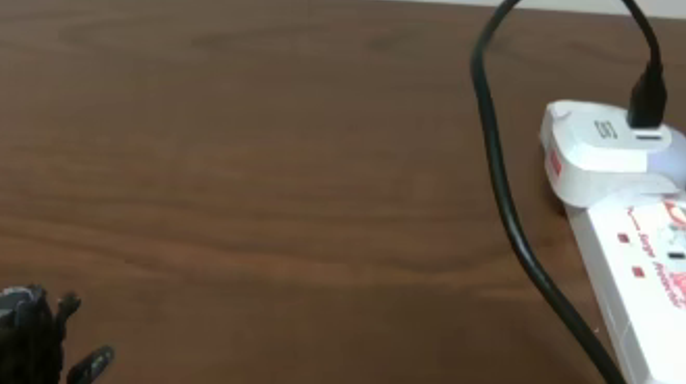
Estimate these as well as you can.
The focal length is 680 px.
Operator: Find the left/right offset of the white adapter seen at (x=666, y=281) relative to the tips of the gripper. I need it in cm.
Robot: Lining my fingers up with the white adapter seen at (x=666, y=281) takes a sideways move of 12.8 cm right.
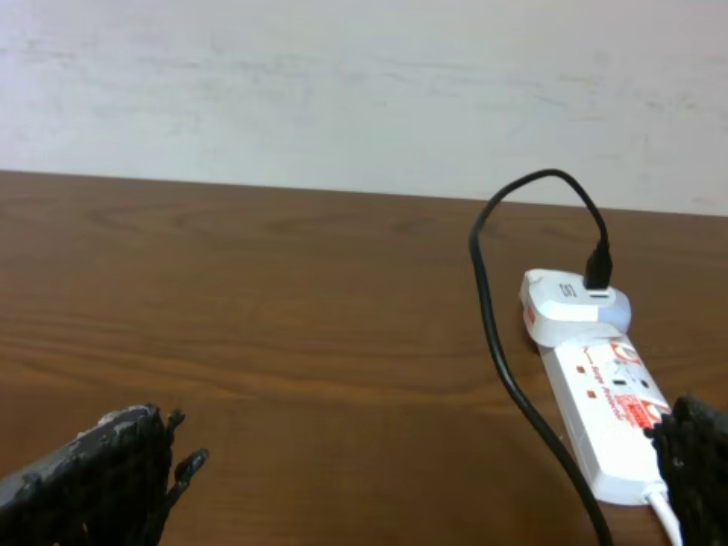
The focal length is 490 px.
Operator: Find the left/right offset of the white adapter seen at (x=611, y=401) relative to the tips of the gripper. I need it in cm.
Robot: Lining my fingers up with the white adapter seen at (x=611, y=401) takes a sideways move of 12.8 cm right.
